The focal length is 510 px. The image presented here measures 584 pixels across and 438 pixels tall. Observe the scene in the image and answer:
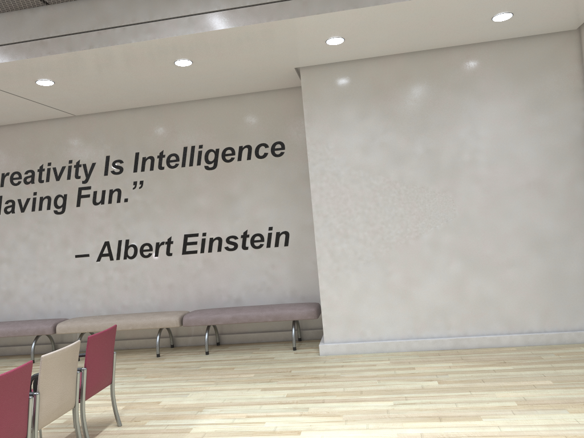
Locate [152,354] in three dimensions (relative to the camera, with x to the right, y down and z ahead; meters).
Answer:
(-1.92, 1.85, 6.95)

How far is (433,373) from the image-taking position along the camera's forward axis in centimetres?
506

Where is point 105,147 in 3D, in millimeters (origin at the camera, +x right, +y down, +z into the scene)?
(-2761, -1060, 7500)

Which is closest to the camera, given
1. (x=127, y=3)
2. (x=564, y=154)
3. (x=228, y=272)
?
(x=127, y=3)

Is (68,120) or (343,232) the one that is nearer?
(343,232)

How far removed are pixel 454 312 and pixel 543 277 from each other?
1066 millimetres

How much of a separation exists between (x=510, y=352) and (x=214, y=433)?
11.1 ft

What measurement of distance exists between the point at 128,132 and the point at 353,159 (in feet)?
11.4

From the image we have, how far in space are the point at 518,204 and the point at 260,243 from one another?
3.36m

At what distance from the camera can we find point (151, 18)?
4.86 m

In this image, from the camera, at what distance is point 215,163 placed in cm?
724

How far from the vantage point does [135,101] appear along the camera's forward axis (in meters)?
7.03

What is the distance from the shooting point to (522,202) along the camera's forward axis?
5.80 m

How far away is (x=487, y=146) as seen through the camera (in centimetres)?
585

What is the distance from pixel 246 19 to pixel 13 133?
193 inches

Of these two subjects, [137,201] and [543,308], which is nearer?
[543,308]

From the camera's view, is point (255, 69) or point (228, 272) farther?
point (228, 272)

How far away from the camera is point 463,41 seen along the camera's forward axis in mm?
5708

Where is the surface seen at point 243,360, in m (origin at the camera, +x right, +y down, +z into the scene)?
(-0.59, 1.73, 6.20)

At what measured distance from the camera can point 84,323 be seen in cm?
697

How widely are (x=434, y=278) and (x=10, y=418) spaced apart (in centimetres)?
447

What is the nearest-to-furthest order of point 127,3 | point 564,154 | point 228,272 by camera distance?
point 127,3 → point 564,154 → point 228,272

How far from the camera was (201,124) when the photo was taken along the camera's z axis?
7270mm
